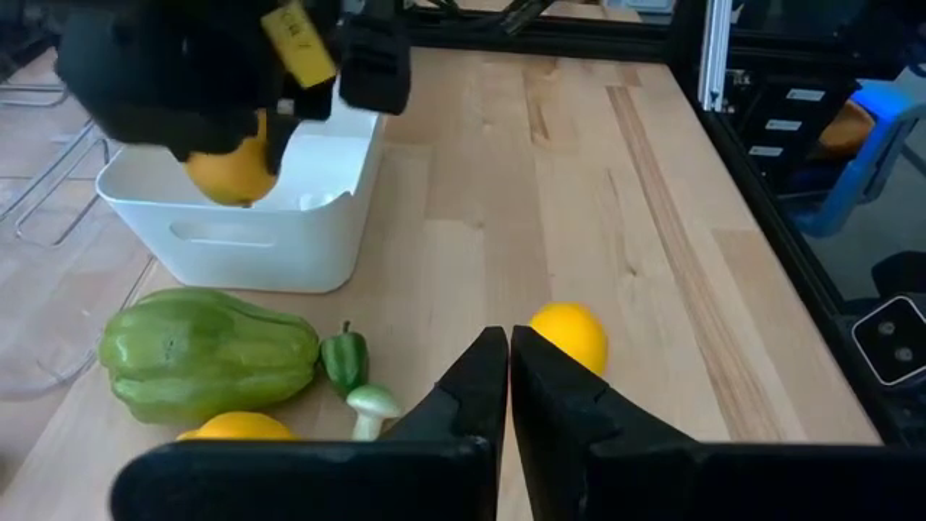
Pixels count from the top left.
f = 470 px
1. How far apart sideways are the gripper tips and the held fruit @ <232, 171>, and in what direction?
14.2 centimetres left
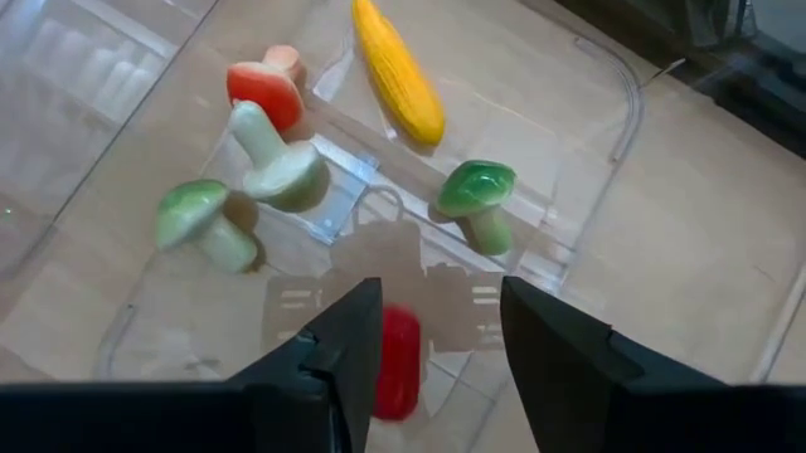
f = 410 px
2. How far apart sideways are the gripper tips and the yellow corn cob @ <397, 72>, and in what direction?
1.3 centimetres left
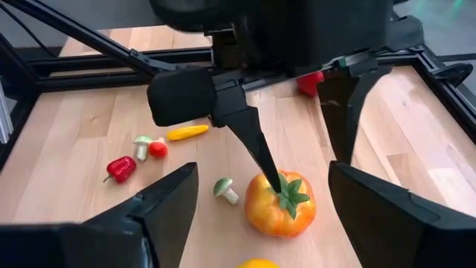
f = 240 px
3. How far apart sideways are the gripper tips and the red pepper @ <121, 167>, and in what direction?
16.5 centimetres left
